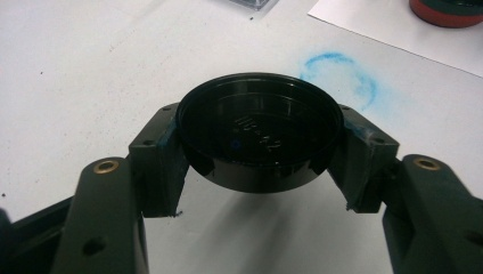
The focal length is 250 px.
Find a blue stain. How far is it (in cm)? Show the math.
Location: (333, 71)
Opposite edges: (310, 58), (375, 99)
Apparent span = sqrt((375 - 310)^2 + (99 - 58)^2) = 77 px
Real span: about 4.8 cm
Distance from the camera = focal length * real span / apparent span = 250 * 4.8 / 77 = 15.6 cm
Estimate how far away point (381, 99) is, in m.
0.144
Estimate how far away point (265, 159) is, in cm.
9.4
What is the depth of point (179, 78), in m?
0.170
